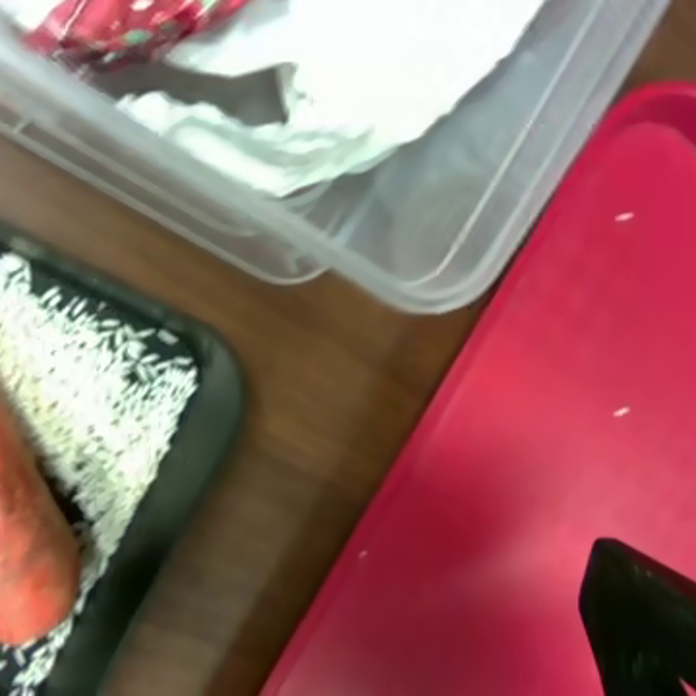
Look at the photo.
Operator: How far away from the fingertips is the black tray at (207, 432)? A rough figure will do.
Robot: 15cm.
Operator: How far in front of the end effector tip, along its axis, is the red tray at (662, 414)? A rough figure will do.
Robot: 18cm.
Operator: In order to align with the red tray at (662, 414), should the arm translate left or right?
Robot: Right.
